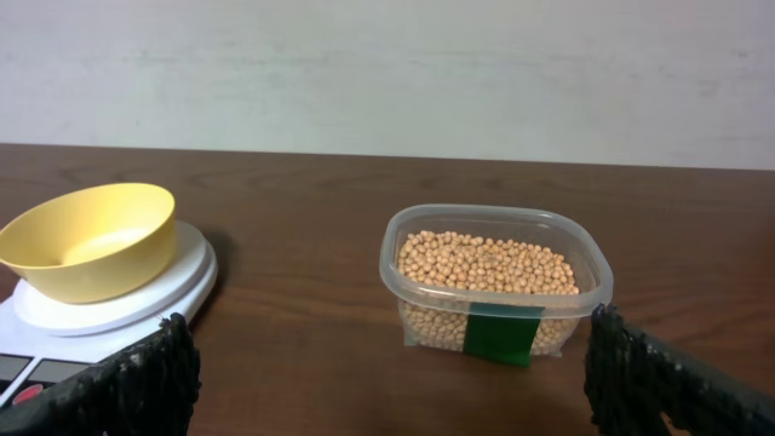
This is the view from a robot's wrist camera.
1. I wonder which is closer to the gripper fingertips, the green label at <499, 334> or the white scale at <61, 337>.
The green label
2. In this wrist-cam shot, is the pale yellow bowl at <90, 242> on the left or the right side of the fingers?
Left
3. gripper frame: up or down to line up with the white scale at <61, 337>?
Down
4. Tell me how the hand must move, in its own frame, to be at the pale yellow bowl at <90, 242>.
25.6 centimeters left, 9.0 centimeters down and 22.4 centimeters forward
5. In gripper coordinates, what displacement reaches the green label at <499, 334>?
7.9 centimeters right, 11.5 centimeters down and 14.0 centimeters forward
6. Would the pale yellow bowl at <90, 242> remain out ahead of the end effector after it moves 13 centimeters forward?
Yes
